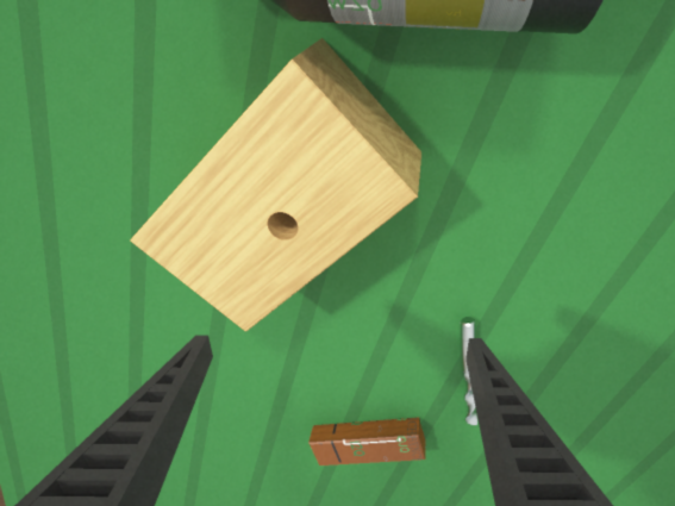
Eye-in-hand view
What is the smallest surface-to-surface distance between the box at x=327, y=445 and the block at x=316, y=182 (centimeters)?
10

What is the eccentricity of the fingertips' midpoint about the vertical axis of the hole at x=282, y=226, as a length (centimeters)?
3

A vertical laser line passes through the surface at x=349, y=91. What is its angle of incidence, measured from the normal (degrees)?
90

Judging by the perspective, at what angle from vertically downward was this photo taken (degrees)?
32

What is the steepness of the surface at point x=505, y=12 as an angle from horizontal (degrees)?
53

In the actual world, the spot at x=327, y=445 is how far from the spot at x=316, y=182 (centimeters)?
16

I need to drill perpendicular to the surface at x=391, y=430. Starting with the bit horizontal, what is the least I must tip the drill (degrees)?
1

